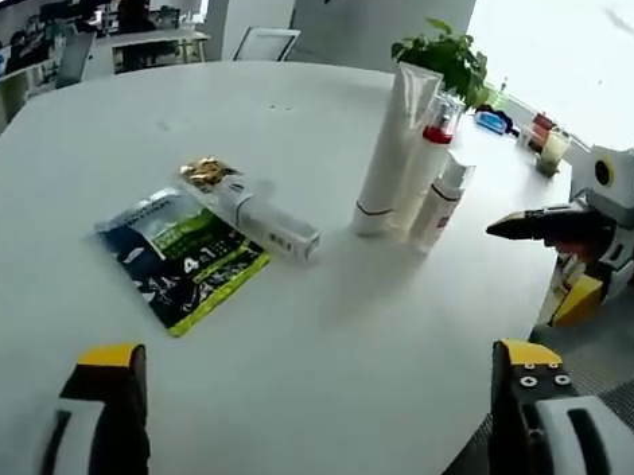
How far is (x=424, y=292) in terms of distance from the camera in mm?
275

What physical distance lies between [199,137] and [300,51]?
11.273 feet

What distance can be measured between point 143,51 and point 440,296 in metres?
3.51

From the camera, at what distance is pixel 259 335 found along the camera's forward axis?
0.21 metres

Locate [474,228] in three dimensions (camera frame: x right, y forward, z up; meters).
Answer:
(0.237, 0.383, 0.011)

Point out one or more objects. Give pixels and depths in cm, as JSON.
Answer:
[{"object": "potted plant", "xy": [443, 38], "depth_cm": 74.7}, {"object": "small gold packet", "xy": [205, 174], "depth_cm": 34.3}, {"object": "flat green sachet", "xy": [181, 260], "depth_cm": 24.0}, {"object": "white table", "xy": [329, 341], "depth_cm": 21.9}, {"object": "white tube", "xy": [268, 220], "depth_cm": 26.8}]

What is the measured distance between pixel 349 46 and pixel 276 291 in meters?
3.19

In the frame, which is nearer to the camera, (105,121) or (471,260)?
(471,260)

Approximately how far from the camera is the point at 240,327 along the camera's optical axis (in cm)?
21.2

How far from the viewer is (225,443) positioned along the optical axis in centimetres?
14.4

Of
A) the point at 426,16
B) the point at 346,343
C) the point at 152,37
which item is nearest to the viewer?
the point at 346,343

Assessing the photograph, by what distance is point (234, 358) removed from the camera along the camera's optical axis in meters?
0.19

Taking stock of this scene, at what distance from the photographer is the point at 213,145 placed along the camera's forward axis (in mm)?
405

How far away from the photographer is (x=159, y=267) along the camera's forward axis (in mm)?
228

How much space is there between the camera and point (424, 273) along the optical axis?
11.63 inches

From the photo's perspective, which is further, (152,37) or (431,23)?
(152,37)

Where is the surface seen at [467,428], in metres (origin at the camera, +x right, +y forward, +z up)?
(0.123, 0.171, -0.161)

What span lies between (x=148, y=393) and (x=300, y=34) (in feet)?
12.61
